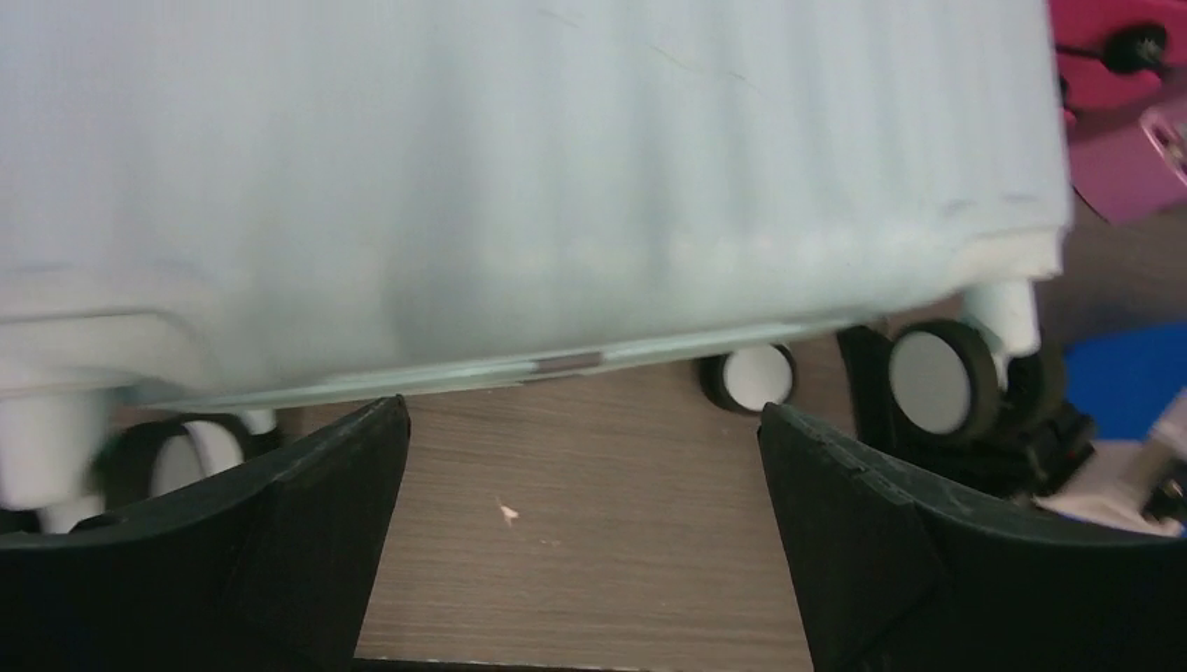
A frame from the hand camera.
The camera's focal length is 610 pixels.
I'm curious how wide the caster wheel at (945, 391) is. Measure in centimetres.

4.8 centimetres

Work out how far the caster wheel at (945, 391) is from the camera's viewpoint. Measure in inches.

10.4 inches

